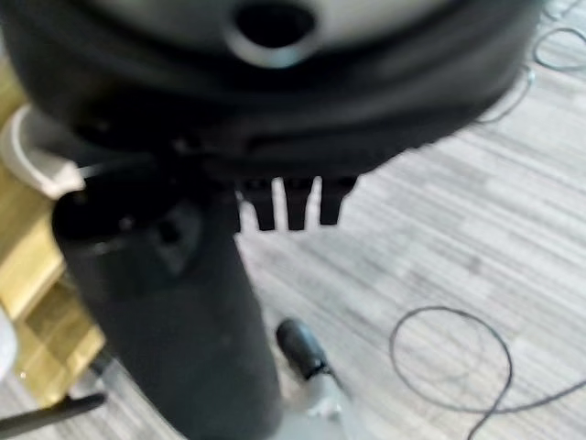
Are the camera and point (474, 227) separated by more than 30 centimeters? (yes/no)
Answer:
Yes
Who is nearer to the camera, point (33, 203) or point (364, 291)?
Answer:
Point (33, 203)
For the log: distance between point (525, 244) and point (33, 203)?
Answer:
82.6 centimeters
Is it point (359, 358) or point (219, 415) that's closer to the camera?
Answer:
Point (219, 415)
